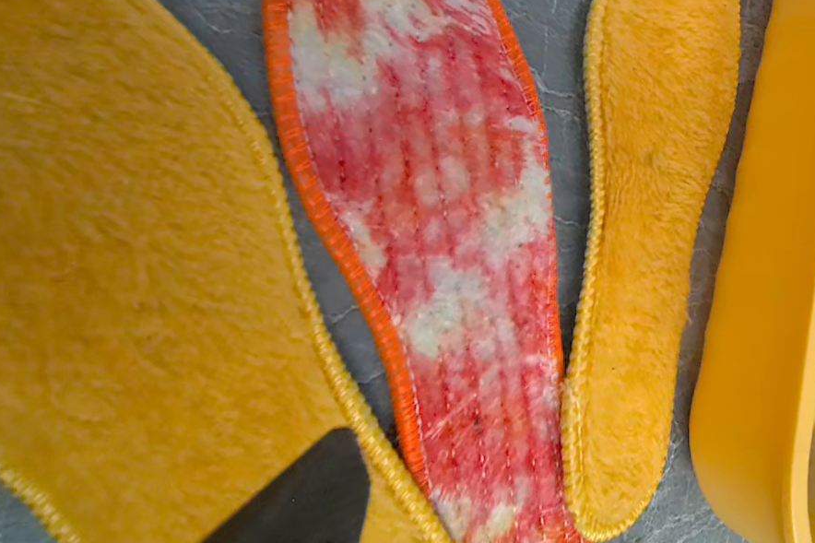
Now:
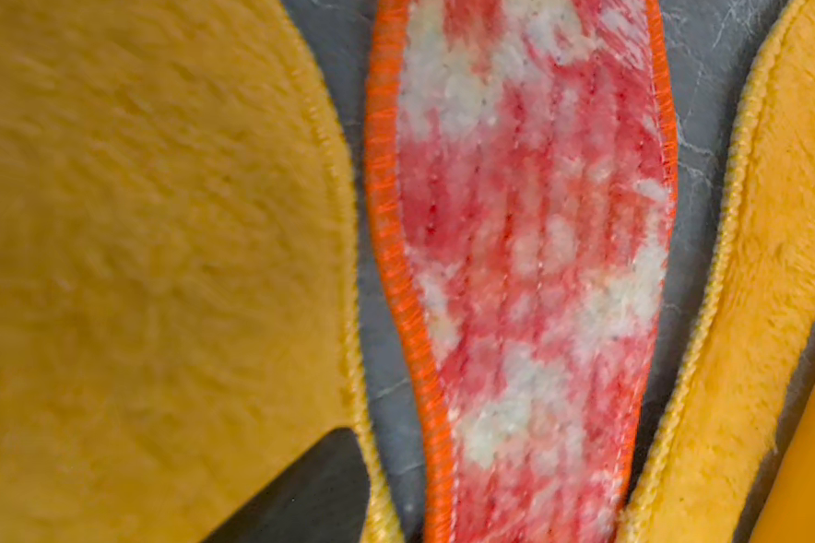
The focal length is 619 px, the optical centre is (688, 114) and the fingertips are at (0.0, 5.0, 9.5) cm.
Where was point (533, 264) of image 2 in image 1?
[435, 195]
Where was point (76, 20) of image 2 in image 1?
[42, 62]
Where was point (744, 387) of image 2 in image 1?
[647, 273]
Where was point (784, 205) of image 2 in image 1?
[642, 121]
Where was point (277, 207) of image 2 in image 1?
[217, 174]
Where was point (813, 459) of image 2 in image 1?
[726, 331]
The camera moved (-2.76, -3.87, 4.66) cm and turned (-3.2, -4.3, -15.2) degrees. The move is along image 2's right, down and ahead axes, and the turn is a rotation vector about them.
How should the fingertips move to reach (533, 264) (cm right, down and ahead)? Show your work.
In image 1: (435, 195)
Lens distortion: small
Without the rotation = (435, 195) rotated by (3.2, 4.3, 15.2) degrees = (480, 98)
Shift in y = 98 - 264 = -166 px
Pixels from centre = 98 - 114 = -16 px
Depth = (focal length × move down - pixels from centre × move ahead) / shift = (619 × (-3.87) - (-16) × 4.66) / (-166) = (-2395.53 - (-74.56)) / (-166) = -2320.97 / (-166) = 14.0 cm
Right of the camera ≈ -3.5 cm
Down from the camera ≈ 3.2 cm
Offset = (right, down, depth) - fingertips = (-3.5, 3.2, 14.0) - (0.0, 5.0, 9.5) = (-3.5, -1.8, 4.5) cm
Between the fingers? no
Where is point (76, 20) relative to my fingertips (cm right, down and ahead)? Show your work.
In image 1: (42, 62)
Lens distortion: small
Without the rotation = (42, 62) rotated by (3.2, 4.3, 15.2) degrees = (162, -121)
Shift in y = -121 - 20 = -141 px
Pixels from centre = -121 - 114 = -235 px
Depth = (focal length × move down - pixels from centre × move ahead) / shift = (619 × (-3.87) - (-235) × 4.66) / (-141) = (-2395.53 - (-1095.1)) / (-141) = -1300.43 / (-141) = 9.2 cm
Right of the camera = (x - centre x) × depth / focal length = (76 - 688) × 9.2 / 619 = -9.1 cm
Down from the camera = (y - centre y) × depth / focal length = (20 - 114) × 9.2 / 619 = -1.4 cm
Offset = (right, down, depth) - fingertips = (-9.1, -1.4, 9.2) - (0.0, 5.0, 9.5) = (-9.1, -6.4, -0.3) cm
Between the fingers? no
